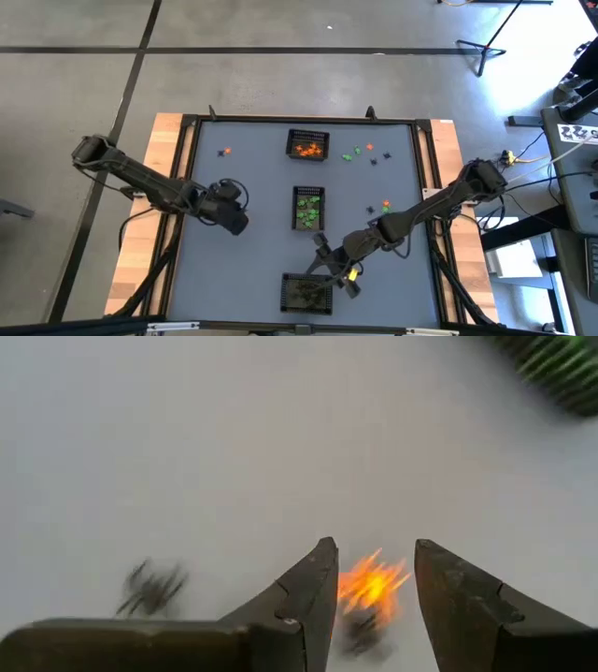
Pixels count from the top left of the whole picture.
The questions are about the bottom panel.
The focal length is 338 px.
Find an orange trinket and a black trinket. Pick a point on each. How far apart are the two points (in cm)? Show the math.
Orange trinket: pixel (369, 590), depth ≈ 18.1 cm
Black trinket: pixel (152, 587), depth ≈ 16.3 cm
Gap in the image plane ≈ 10.8 cm
Depth gap = 18.1 - 16.3 = 1.8 cm
Straight-line distance = sqrt(gap in the image plane^2 + depth gap^2) = sqrt(10.8^2 + 1.8^2) = 10.9 cm
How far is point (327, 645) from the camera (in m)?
0.09
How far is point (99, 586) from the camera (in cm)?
16.0
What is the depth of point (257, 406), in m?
0.19
